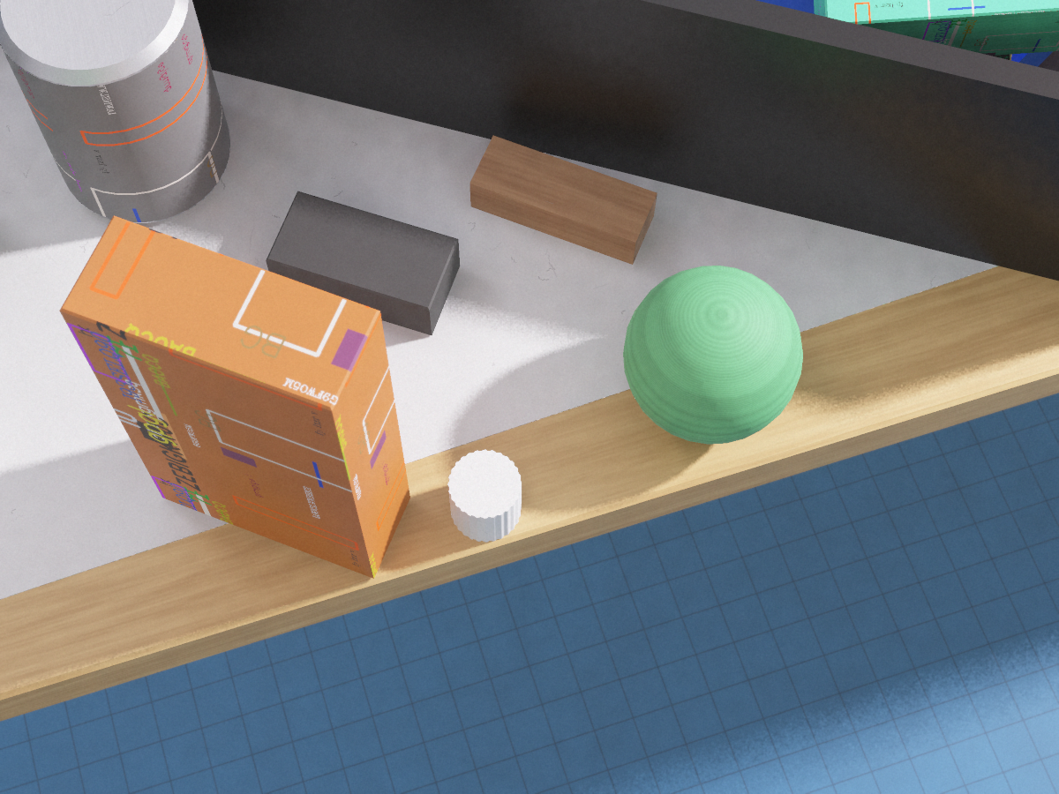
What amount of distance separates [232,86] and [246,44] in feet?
0.095

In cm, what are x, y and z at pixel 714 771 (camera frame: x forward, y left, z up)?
(136.5, -15.3, -31.0)

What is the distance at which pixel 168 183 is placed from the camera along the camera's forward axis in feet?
2.241

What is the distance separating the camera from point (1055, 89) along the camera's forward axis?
0.598m

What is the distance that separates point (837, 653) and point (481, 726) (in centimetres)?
31.0

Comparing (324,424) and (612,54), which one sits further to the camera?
(612,54)

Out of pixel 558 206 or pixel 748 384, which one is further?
pixel 558 206

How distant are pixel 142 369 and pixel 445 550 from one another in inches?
6.64

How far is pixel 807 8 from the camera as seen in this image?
0.713 metres

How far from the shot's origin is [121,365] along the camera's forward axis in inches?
20.93

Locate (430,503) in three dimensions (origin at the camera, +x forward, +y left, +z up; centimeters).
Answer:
(65.9, 4.0, -4.2)

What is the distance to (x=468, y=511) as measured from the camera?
2.062 feet

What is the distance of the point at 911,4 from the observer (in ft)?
2.032

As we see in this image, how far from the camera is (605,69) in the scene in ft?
2.157

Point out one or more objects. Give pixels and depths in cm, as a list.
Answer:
- can (121,101): 62.5 cm
- box (367,260): 67.5 cm

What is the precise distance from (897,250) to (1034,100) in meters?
0.119

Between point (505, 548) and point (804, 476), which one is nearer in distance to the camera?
point (505, 548)

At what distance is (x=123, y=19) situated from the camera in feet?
2.030
